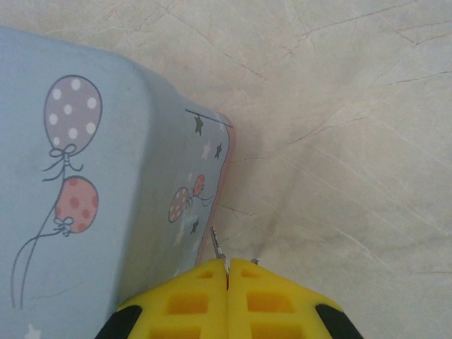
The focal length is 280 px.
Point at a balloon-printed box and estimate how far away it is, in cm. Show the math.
Pixel: (114, 165)
Opposite edges: (116, 54), (116, 306)
Size in the image = 306 - 54 = 252 px
True size ≈ 5.8 cm
Distance from the camera = focal length × true size / size in the image = 280 × 5.8 / 252 = 6.4 cm
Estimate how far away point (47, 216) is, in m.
0.066
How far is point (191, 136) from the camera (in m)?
0.084
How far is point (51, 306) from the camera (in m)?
0.066
